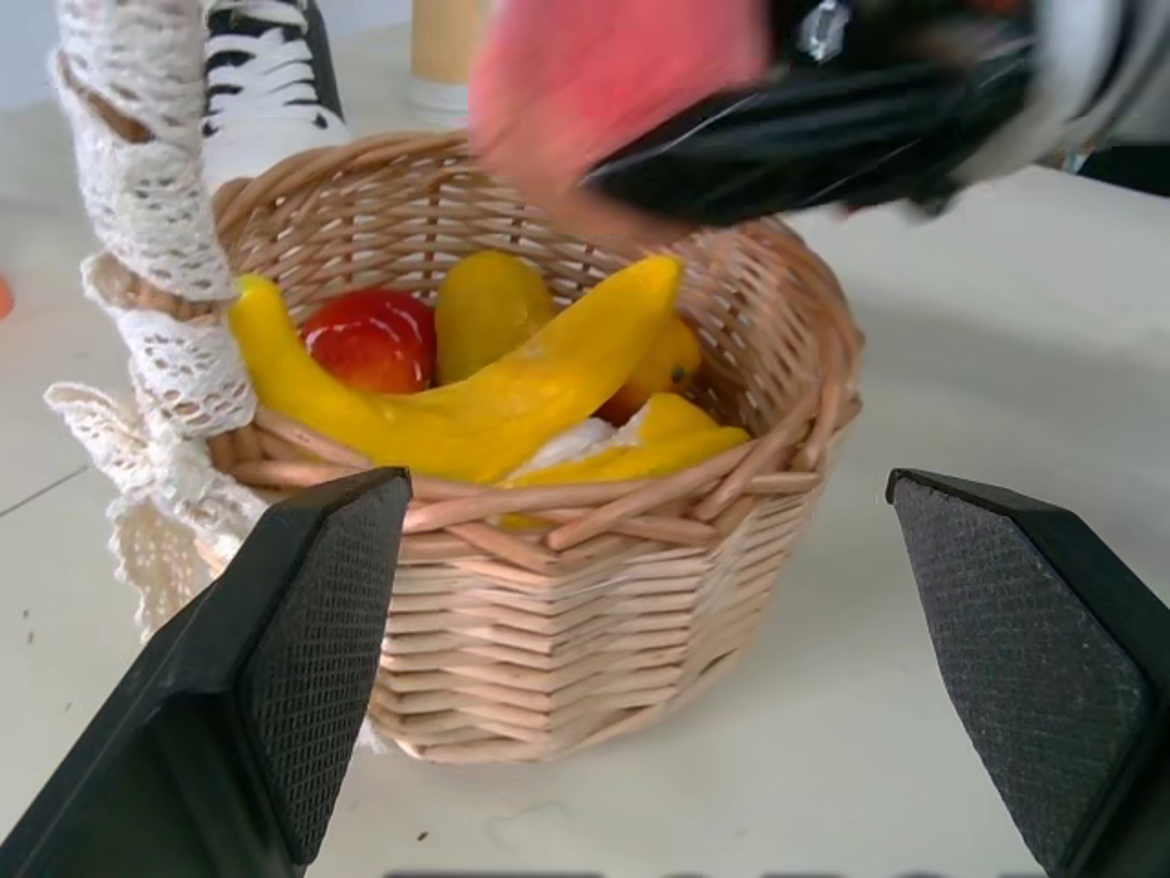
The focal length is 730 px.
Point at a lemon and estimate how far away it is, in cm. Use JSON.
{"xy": [485, 311], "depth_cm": 25.8}
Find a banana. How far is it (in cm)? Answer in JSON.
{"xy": [478, 392], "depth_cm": 21.7}
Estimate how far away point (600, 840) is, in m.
0.182
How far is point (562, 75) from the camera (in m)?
0.135
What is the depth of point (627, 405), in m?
0.252
